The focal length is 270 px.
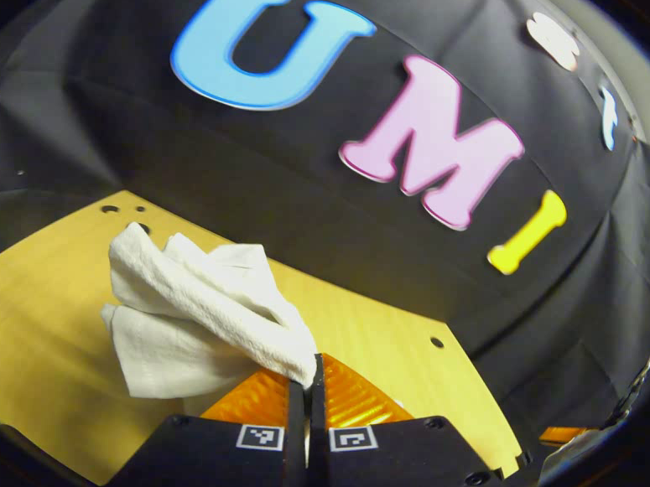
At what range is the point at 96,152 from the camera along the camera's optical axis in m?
0.456

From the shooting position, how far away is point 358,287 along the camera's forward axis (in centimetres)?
72.9

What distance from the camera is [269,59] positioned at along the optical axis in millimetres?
347

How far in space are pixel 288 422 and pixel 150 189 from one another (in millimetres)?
669

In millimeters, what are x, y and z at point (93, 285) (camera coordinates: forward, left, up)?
(300, 360, -79)

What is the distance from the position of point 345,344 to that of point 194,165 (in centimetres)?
54.6

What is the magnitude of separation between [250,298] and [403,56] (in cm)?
50.0

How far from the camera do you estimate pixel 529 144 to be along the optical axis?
45.2 cm

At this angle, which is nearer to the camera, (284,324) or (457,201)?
(284,324)

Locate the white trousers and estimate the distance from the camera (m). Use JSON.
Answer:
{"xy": [192, 306], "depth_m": 0.106}

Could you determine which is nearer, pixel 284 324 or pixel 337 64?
pixel 284 324

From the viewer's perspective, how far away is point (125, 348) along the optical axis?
103 mm

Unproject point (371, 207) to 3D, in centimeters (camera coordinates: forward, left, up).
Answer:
(56.1, -9.9, 8.7)

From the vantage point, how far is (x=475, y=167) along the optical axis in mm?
496

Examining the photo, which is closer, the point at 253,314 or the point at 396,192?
the point at 253,314

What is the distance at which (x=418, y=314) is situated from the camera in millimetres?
814

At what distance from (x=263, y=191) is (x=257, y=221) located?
8.8cm

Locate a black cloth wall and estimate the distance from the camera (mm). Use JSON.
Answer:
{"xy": [293, 205], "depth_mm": 566}

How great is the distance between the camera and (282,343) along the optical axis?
0.353 ft
